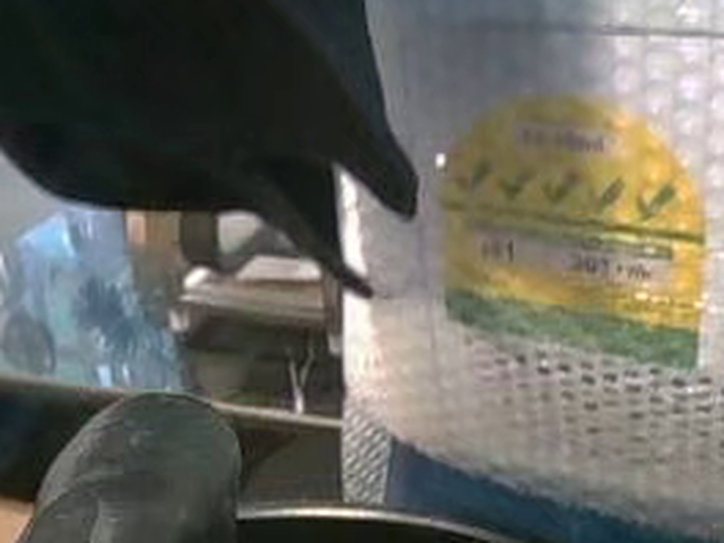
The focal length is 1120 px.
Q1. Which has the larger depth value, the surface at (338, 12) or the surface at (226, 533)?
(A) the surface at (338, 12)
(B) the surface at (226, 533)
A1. A

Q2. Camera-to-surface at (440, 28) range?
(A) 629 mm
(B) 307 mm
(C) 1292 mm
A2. B

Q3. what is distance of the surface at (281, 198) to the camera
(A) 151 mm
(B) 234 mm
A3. B

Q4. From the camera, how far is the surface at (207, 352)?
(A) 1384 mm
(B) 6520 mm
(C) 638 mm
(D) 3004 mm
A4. C

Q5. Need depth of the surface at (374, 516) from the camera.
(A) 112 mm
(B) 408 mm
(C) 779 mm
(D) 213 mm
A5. B

